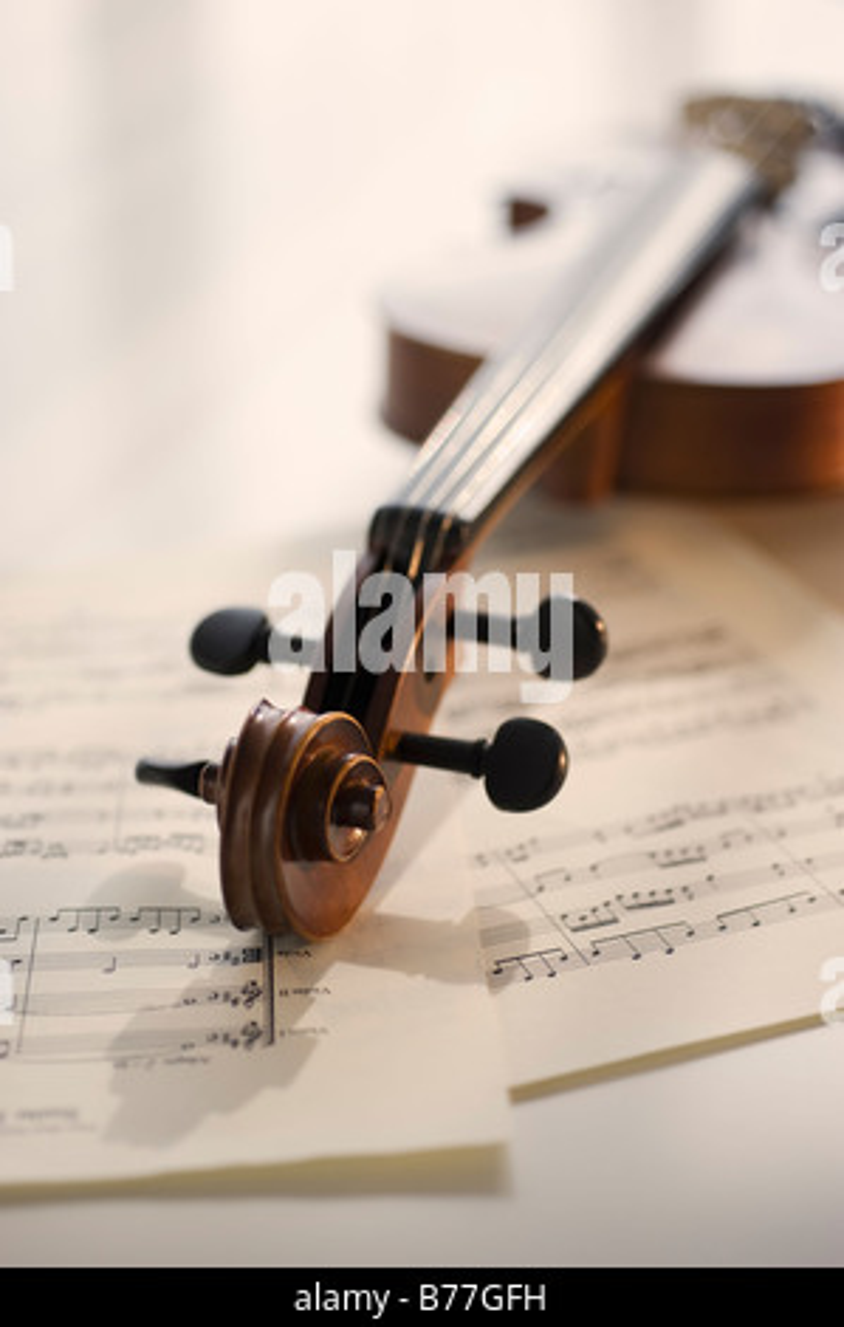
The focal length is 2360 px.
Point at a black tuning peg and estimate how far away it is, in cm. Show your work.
Position in the image: (498, 760)
Edges: (393, 749), (565, 772)
Size in pixels = √((565 - 393)² + (772 - 749)²) = 174 px
Physical size ≈ 3.9 cm
Depth = focal length · physical size / size in pixels = 2360 · 3.9 / 174 = 52.9 cm
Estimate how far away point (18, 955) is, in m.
0.542
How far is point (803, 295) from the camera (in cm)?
78.2
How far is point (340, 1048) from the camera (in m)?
0.517
